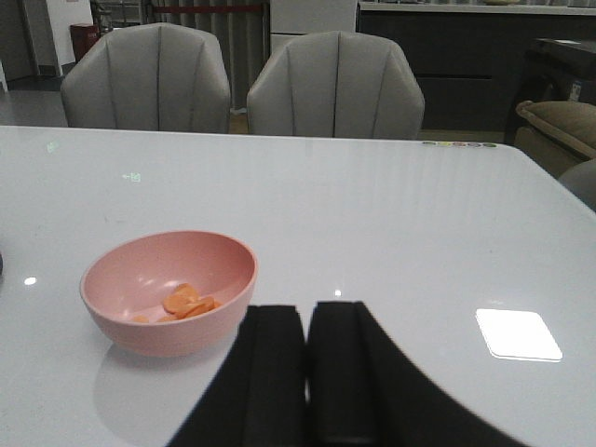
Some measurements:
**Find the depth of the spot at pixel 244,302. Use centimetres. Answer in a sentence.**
Measured from the camera, the spot at pixel 244,302 is 34.9 centimetres away.

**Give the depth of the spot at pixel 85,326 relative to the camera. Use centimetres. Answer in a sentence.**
The spot at pixel 85,326 is at a depth of 39.4 centimetres.

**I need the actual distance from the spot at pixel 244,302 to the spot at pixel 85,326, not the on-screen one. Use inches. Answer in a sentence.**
The actual distance between the spot at pixel 244,302 and the spot at pixel 85,326 is close to 5.9 inches.

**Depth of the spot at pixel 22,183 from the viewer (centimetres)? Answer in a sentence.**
The z-distance from the camera to the spot at pixel 22,183 is 67.3 centimetres.

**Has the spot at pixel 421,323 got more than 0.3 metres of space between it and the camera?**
yep

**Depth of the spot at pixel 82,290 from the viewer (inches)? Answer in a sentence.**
From where the picture was taken, the spot at pixel 82,290 is about 13.4 inches away.

